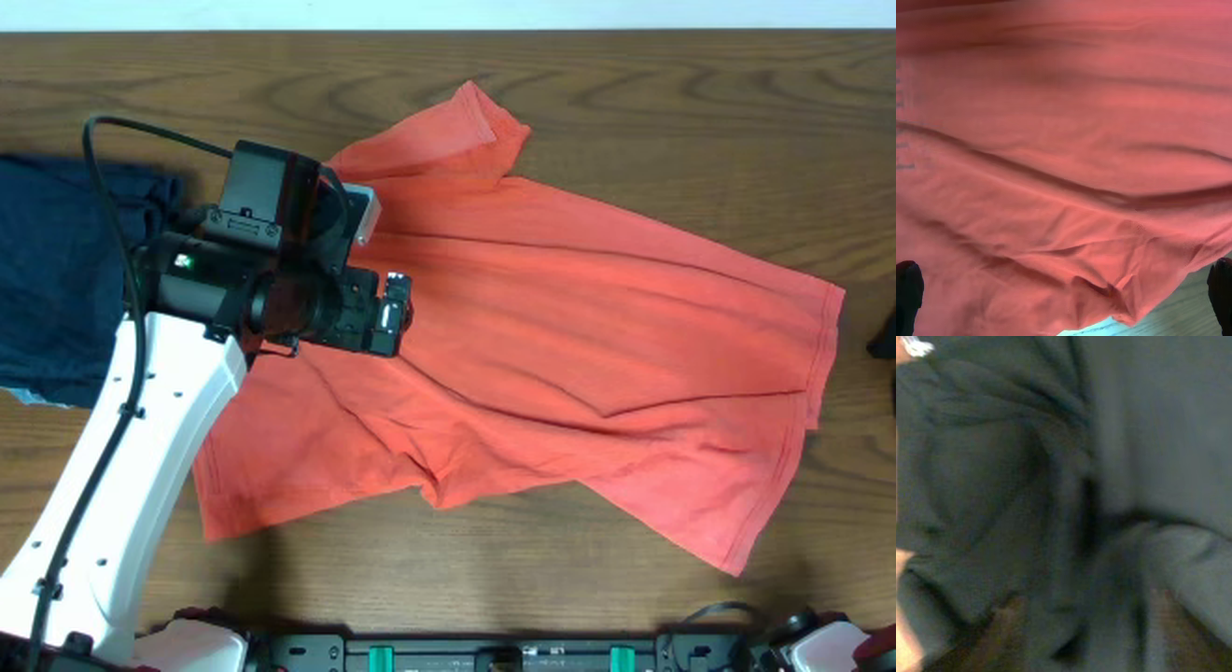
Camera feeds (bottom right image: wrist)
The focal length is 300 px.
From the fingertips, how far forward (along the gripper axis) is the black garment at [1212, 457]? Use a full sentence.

Projected onto the approach axis, the distance from the fingertips to the black garment at [1212, 457] comes to 15.4 cm.

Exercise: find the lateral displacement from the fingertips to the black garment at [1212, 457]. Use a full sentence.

In the left-right direction, the black garment at [1212, 457] is displaced from the claw by 9.5 cm right.

